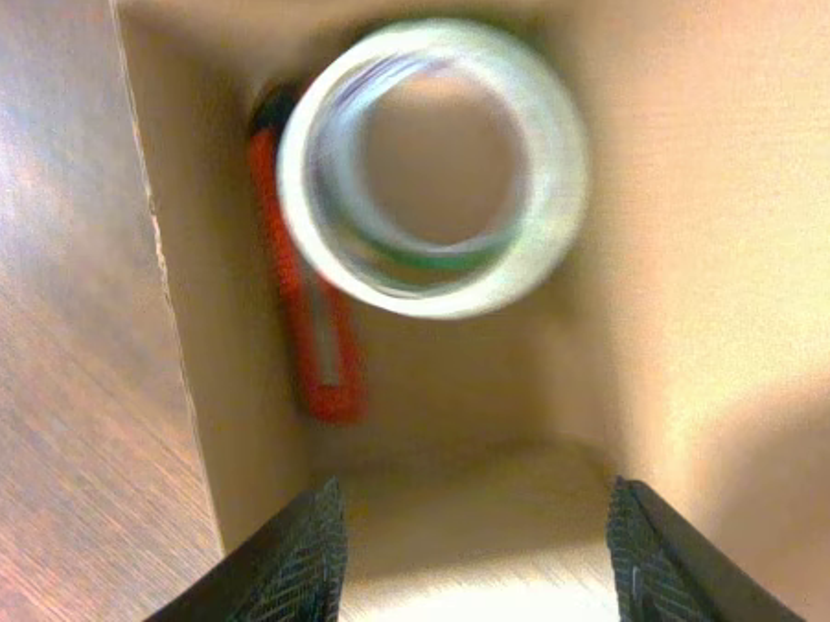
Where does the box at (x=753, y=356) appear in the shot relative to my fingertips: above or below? Above.
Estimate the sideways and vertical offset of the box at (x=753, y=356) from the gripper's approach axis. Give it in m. Right: 0.090 metres and down: 0.030 metres.
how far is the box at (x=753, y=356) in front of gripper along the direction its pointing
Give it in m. Approximately 0.099 metres.
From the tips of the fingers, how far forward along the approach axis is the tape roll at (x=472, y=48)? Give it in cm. Approximately 13.6 centimetres.
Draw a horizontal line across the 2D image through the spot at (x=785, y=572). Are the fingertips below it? No.
